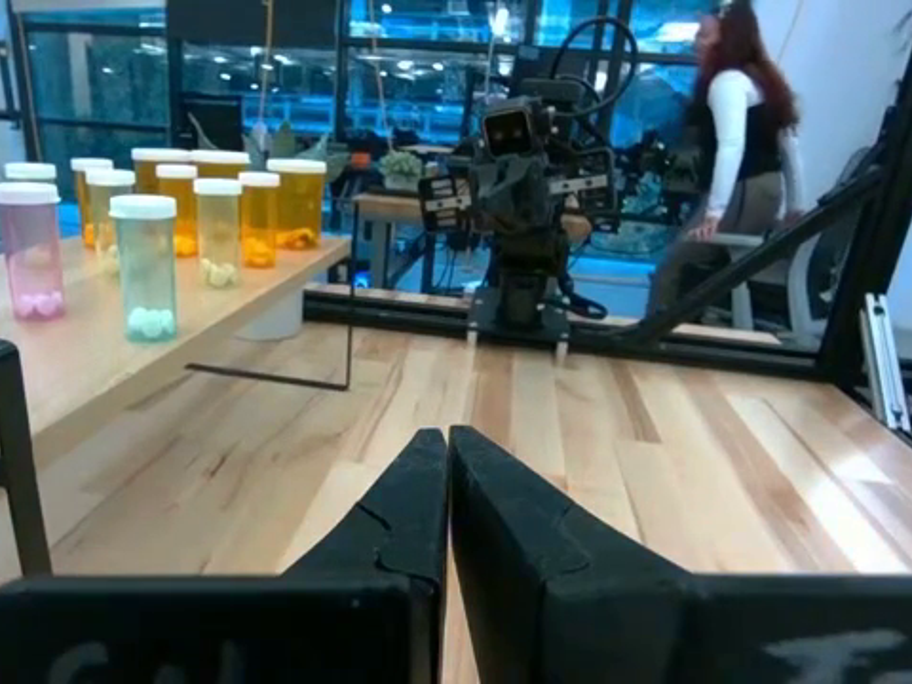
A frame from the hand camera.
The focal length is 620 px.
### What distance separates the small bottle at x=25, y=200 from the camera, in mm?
274 millimeters

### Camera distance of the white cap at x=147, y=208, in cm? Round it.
26 centimeters

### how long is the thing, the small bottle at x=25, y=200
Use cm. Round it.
6 centimeters

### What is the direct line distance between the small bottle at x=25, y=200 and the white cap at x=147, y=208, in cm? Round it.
6 centimeters

